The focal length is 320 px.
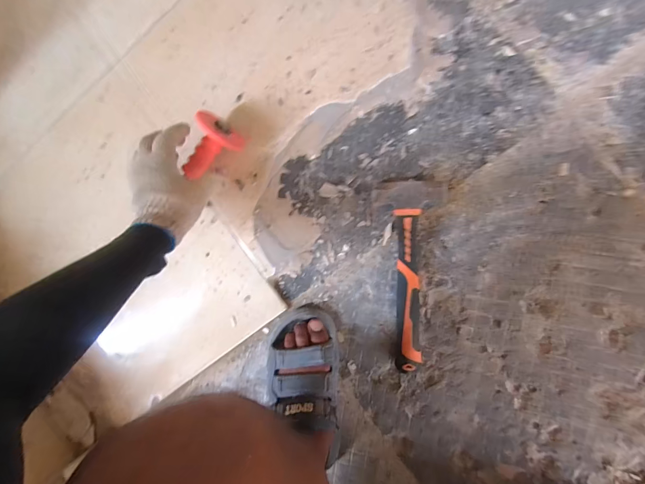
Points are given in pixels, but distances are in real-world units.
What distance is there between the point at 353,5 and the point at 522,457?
729mm

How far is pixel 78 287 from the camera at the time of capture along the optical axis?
28.4 centimetres

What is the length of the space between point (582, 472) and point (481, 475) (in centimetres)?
14.3

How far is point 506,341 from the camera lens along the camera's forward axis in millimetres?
479

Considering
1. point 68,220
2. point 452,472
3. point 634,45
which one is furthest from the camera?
point 68,220

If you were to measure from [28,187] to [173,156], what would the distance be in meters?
0.356

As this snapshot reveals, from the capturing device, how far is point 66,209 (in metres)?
0.565

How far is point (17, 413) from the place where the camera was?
230 millimetres

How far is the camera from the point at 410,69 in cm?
46.6

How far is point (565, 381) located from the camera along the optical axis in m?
0.471

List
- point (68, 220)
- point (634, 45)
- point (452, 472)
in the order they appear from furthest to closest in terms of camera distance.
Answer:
point (68, 220) > point (452, 472) > point (634, 45)

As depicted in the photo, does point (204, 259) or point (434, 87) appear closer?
point (434, 87)

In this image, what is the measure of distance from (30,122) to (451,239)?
0.747 m

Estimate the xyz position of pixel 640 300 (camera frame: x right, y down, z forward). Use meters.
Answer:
(0.448, 0.083, 0.448)

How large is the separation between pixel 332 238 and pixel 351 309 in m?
0.117

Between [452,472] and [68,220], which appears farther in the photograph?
[68,220]

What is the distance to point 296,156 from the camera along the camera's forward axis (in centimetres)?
50.3

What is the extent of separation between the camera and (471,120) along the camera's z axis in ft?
1.529

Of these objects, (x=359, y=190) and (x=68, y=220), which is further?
(x=68, y=220)

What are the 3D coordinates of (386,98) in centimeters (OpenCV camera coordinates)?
(9.6, -21.5, 47.7)

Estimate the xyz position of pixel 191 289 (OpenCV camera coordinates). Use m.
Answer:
(-0.223, 0.082, 0.541)

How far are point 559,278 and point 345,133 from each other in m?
0.381

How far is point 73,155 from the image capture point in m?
0.556
